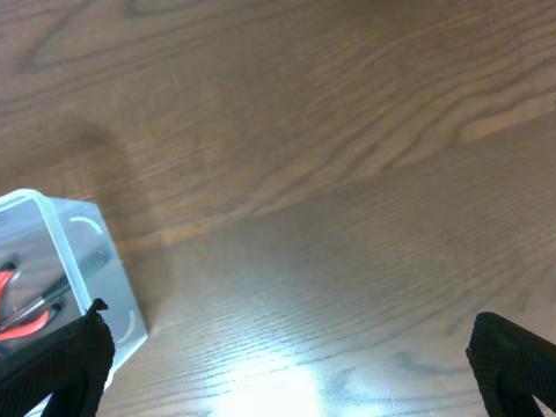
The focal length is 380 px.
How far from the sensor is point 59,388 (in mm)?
81

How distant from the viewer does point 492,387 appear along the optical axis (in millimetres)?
82

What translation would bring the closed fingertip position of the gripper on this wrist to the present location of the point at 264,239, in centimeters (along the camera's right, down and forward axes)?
(-1.6, -0.2, 30.0)

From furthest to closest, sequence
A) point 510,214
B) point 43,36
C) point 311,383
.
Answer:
1. point 43,36
2. point 311,383
3. point 510,214

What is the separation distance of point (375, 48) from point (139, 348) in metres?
0.406

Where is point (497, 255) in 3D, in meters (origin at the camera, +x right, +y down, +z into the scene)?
(0.220, 0.047, 0.368)

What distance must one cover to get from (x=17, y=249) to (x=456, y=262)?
47.4cm

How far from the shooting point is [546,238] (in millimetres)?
363

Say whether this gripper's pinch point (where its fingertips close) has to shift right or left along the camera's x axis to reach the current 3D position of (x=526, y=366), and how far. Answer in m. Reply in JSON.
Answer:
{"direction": "right", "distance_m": 0.046}

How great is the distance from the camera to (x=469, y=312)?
372 millimetres

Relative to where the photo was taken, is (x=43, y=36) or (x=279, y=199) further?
(x=43, y=36)

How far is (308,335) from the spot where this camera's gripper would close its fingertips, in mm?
313

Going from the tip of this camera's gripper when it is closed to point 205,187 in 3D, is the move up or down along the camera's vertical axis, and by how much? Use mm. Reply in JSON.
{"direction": "up", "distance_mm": 57}

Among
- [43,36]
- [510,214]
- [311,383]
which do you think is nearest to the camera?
[510,214]

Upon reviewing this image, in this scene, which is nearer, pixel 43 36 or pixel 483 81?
pixel 483 81

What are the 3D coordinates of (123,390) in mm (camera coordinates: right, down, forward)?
(-170, 201, 416)

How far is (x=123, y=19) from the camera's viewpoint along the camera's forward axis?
1.346ft

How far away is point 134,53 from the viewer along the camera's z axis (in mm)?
409

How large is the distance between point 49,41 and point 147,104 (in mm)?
137

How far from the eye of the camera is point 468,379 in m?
0.373

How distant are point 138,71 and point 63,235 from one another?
19.5 cm

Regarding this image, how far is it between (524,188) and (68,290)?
1.607 ft

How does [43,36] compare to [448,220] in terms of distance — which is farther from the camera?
[43,36]

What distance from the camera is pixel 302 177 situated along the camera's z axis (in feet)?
1.280

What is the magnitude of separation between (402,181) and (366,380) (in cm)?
20.8

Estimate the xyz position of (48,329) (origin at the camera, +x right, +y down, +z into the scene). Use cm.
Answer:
(-25.5, 13.5, 42.2)

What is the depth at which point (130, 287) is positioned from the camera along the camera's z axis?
410 millimetres
